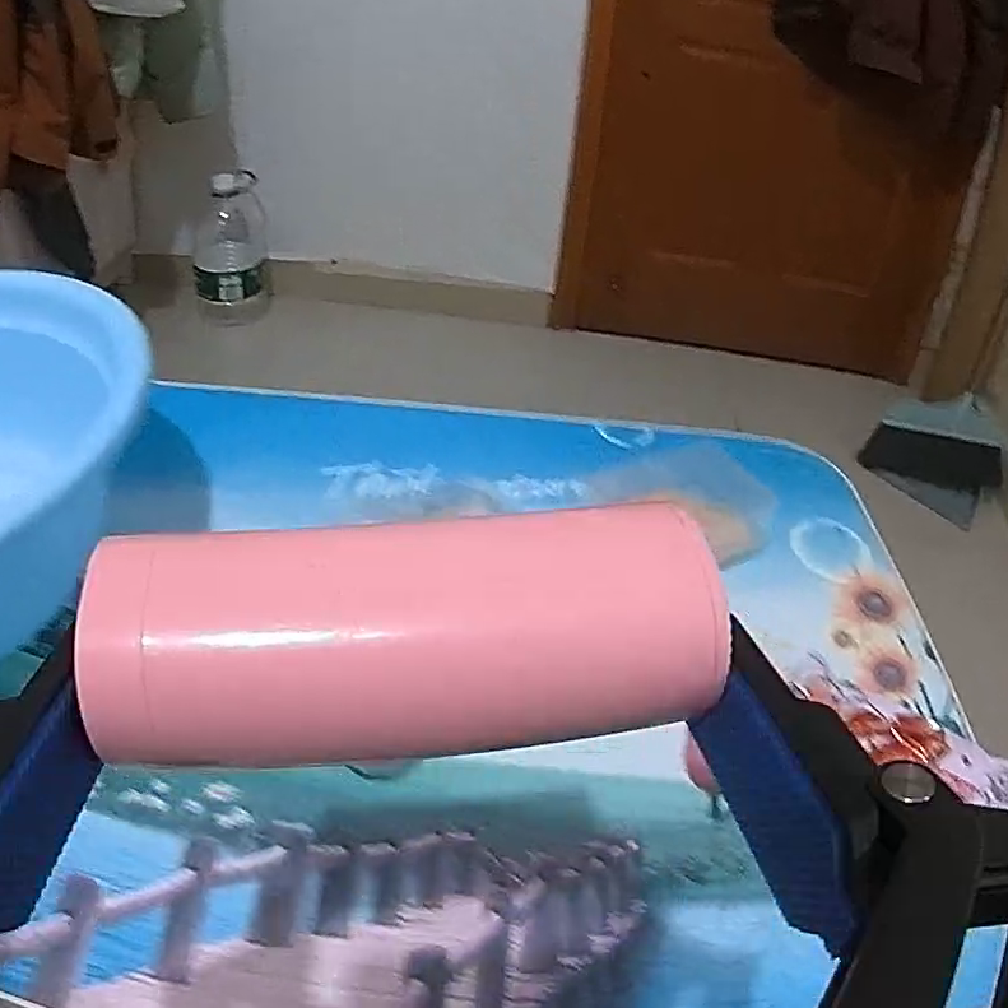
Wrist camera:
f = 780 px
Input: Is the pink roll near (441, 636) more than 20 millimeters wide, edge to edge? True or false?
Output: True.
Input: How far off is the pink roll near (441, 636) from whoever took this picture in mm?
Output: Roughly 94 millimeters.
